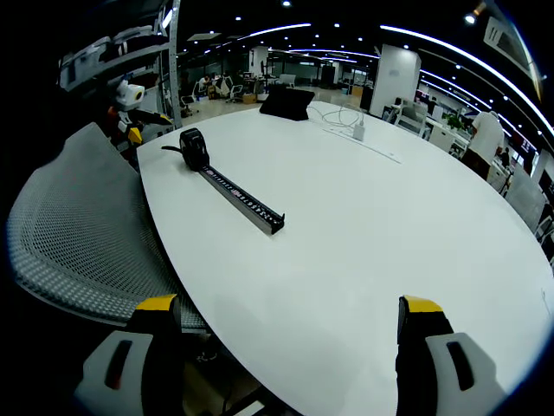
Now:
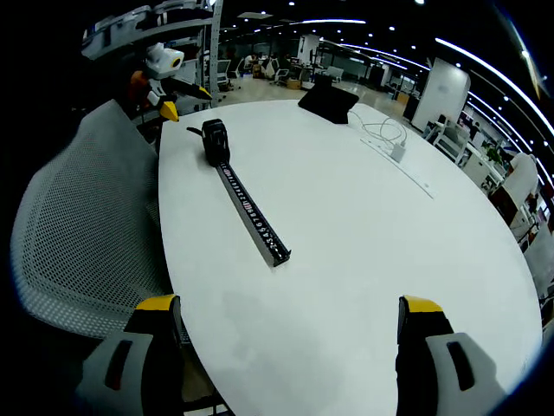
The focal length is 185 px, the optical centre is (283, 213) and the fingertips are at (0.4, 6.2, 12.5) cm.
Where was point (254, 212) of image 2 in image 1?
[243, 196]
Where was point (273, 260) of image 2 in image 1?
[270, 228]
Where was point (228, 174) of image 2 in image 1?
[211, 173]
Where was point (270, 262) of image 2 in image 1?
[267, 231]
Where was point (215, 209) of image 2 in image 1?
[206, 202]
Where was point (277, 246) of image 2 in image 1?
[271, 216]
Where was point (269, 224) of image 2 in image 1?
[259, 201]
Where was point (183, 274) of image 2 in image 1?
[186, 261]
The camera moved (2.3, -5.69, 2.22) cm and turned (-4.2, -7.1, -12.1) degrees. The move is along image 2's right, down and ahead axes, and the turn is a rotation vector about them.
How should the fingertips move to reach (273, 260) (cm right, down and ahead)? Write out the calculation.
In image 1: (270, 228)
Lens distortion: small
With the camera's turn undone = (270, 228) rotated by (4.2, 7.1, 12.1) degrees = (291, 214)
Disparity in y = 214 - 260 = -46 px
Pixels from centre = 214 - 213 = 1 px
Depth = (focal length * move down - pixels from centre * move ahead) / disparity = (185 * (-5.69) - 1 * 2.22) / (-46) = (-1052.65 - 2.22) / (-46) = -1054.87 / (-46) = 22.9 cm
Right of the camera: about -1.3 cm
Down from the camera: about 6.0 cm
Offset = (right, down, depth) - fingertips = (-1.3, 6.0, 22.9) - (0.4, 6.2, 12.5) = (-1.7, -0.2, 10.4) cm
Between the fingers? no
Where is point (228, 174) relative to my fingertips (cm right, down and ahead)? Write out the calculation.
In image 1: (211, 173)
Lens distortion: too large to triangulate
Depth: about 32.2 cm
Right of the camera: about -9.9 cm
Down from the camera: about -7.1 cm
Offset = (right, down, depth) - fingertips = (-9.9, -7.1, 32.2) - (0.4, 6.2, 12.5) = (-10.3, -13.3, 19.7) cm
Between the fingers? no
